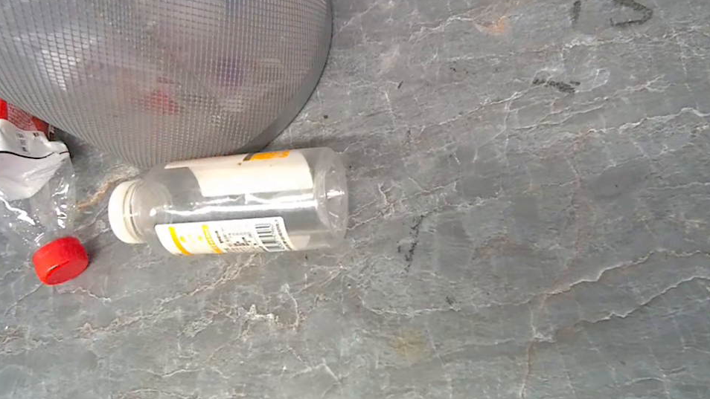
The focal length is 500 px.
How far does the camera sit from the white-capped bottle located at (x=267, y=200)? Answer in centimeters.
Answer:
About 28.8 cm.
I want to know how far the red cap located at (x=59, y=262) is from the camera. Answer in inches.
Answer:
About 13.5 in.
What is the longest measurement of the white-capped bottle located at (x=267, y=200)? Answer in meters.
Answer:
About 0.154 m.
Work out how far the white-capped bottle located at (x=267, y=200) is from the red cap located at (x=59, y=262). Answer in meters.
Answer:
About 0.168 m.
